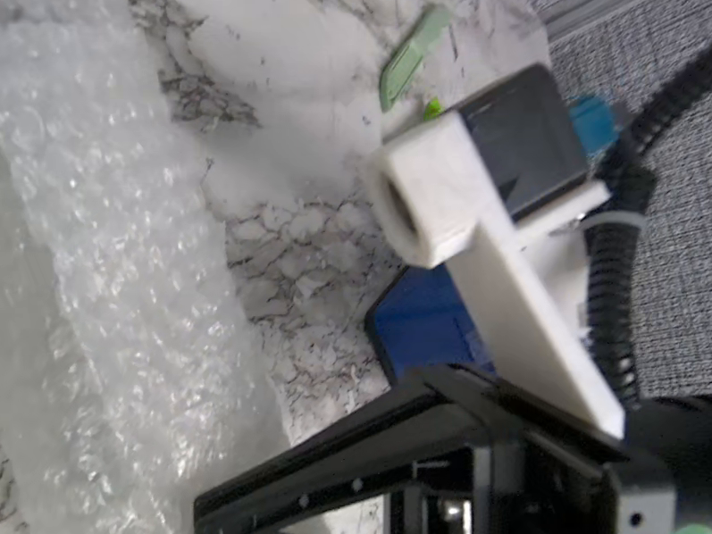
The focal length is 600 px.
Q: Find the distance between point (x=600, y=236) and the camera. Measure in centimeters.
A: 16.0 cm from the camera.
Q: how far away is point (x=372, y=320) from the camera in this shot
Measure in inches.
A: About 13.7 in from the camera.
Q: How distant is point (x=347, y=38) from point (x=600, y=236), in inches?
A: Straight line: 11.5 in.
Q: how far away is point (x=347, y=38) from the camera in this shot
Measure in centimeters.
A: Roughly 41.1 cm.
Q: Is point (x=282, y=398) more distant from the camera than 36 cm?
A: Nope.
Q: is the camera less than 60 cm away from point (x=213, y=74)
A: Yep.
